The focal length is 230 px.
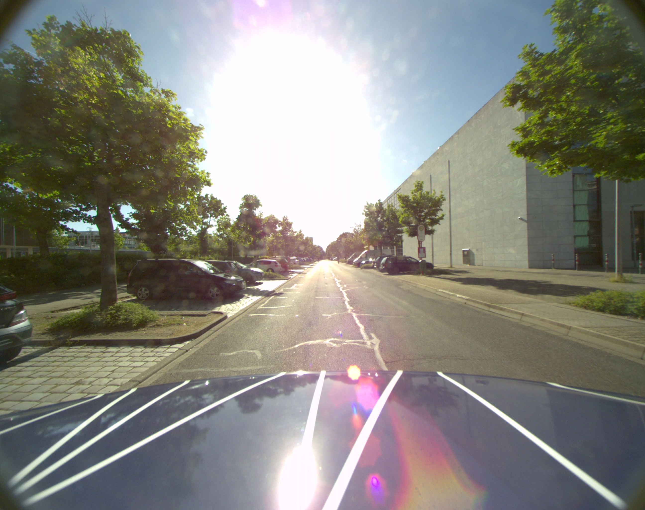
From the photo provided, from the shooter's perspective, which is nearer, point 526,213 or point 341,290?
point 341,290

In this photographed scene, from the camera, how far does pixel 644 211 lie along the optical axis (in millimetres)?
17291

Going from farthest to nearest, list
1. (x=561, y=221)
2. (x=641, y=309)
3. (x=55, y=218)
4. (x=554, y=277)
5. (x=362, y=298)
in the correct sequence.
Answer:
(x=561, y=221) → (x=554, y=277) → (x=55, y=218) → (x=362, y=298) → (x=641, y=309)

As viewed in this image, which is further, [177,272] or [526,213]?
[526,213]

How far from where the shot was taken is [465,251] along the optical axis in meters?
25.0

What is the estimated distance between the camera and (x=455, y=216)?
26.9 metres

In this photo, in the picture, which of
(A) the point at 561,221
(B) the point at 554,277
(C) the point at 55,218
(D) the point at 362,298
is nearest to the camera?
(D) the point at 362,298

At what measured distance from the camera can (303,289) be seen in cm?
1183

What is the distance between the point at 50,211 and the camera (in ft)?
38.8

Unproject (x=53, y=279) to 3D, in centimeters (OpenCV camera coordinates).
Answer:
(-1249, 101, 1048)

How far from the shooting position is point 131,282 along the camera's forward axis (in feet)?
27.8

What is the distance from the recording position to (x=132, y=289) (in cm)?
846

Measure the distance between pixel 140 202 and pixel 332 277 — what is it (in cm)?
1321

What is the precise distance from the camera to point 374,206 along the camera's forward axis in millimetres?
27074

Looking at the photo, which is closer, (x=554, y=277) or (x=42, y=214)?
(x=42, y=214)

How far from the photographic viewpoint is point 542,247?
17.3 meters

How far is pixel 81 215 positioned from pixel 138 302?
7.78m

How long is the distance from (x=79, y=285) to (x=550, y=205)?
30.4m

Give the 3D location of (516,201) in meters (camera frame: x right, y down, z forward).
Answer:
(15.57, -4.49, 18.28)

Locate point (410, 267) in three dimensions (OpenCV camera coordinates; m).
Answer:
(7.14, 0.80, 18.54)

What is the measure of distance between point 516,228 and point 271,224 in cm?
1964

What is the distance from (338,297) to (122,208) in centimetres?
757

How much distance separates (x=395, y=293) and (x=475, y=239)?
1863 cm
